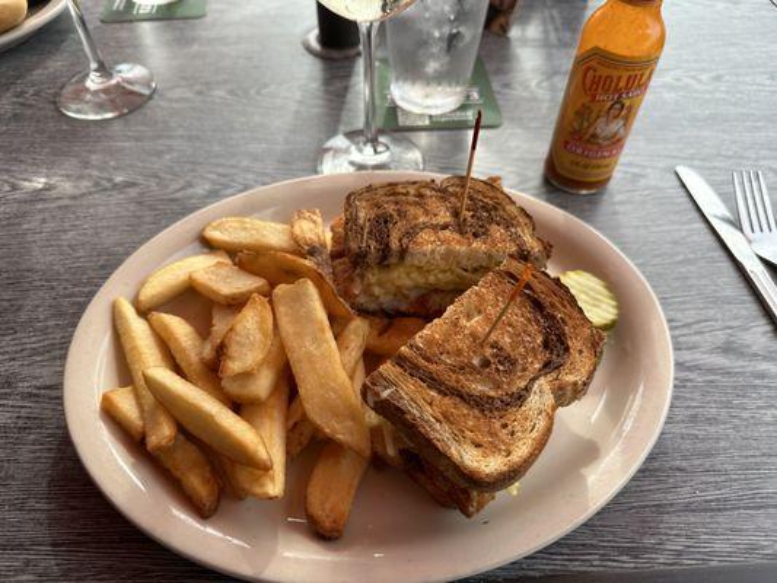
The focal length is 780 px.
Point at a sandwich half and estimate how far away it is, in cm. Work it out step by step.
Position in the image: (487, 379)
Endpoints: (414, 449), (572, 298)
Size in pixels = sqrt((572 - 414)^2 + (449 - 298)^2) = 219 px
Real size ≈ 10.8 cm
Depth = focal length * real size / size in pixels = 780 * 10.8 / 219 = 38.5 cm
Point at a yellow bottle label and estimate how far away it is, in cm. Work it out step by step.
Position in the image: (598, 112)
Endpoints: (572, 178), (621, 57)
Size in pixels = sqrt((621 - 572)^2 + (178 - 57)^2) = 131 px
Real size ≈ 8.1 cm
Depth = focal length * real size / size in pixels = 780 * 8.1 / 131 = 48.2 cm
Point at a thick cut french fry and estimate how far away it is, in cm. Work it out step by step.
Position in the image: (318, 366)
Endpoints: (286, 284), (365, 456)
Size in pixels = sqrt((365 - 286)^2 + (456 - 284)^2) = 189 px
Real size ≈ 9.2 cm
Depth = focal length * real size / size in pixels = 780 * 9.2 / 189 = 38.0 cm
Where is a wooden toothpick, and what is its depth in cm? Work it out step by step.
Position in the image: (470, 165)
Endpoints: (461, 222), (480, 110)
Size in pixels = sqrt((480 - 461)^2 + (222 - 110)^2) = 114 px
Real size ≈ 5.9 cm
Depth = focal length * real size / size in pixels = 780 * 5.9 / 114 = 40.4 cm
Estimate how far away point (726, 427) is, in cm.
42.4
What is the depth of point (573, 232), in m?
0.472
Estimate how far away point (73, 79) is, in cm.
63.0
